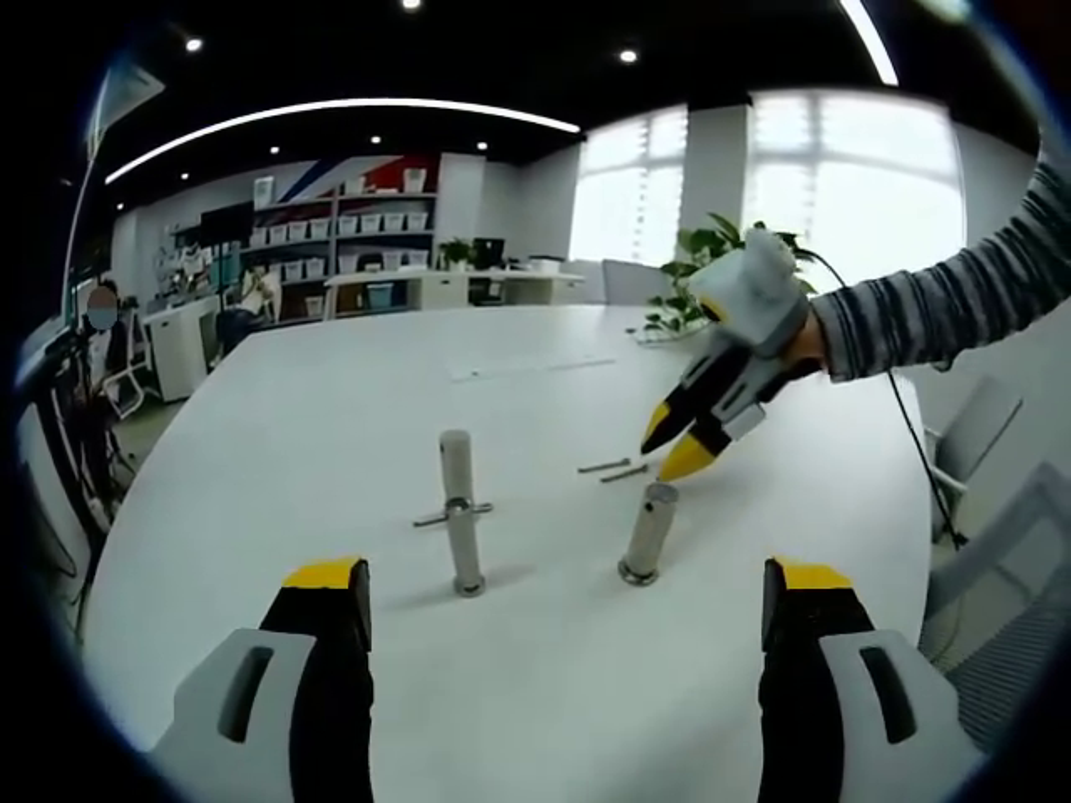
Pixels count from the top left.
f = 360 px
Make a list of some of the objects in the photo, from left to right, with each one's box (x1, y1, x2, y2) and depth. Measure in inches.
1. white storage bin: [288, 221, 308, 243], 133.4 in
2. white storage bin: [305, 258, 325, 279], 146.0 in
3. white storage bin: [310, 217, 330, 239], 138.7 in
4. white storage bin: [360, 214, 382, 233], 152.4 in
5. white storage bin: [403, 169, 427, 194], 156.4 in
6. white storage bin: [407, 212, 428, 231], 166.1 in
7. metal cylinder: [440, 430, 474, 505], 8.2 in
8. metal cylinder: [445, 499, 485, 597], 6.9 in
9. metal cylinder: [617, 482, 679, 586], 7.6 in
10. green potted plant: [644, 212, 817, 338], 33.1 in

